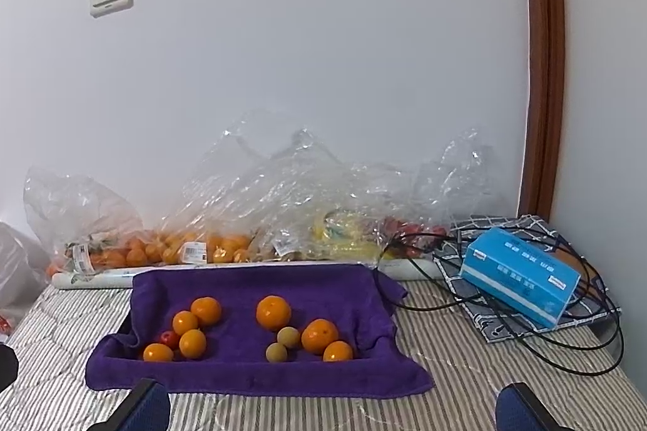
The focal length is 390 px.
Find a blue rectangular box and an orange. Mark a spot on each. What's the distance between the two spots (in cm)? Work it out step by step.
Blue rectangular box: pixel (505, 266), depth ≈ 46.8 cm
Orange: pixel (320, 334), depth ≈ 42.6 cm
Offset in the image plane ≈ 25.0 cm
Depth offset = 46.8 − 42.6 = 4.2 cm
Distance = √(offset in the image plane² + depth offset²) = √(25.0² + 4.2²) = 25.4 cm
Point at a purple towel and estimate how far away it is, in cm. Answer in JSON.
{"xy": [341, 294], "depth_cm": 54.2}
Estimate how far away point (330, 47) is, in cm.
57.0
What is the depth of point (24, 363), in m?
0.42
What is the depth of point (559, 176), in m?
0.65
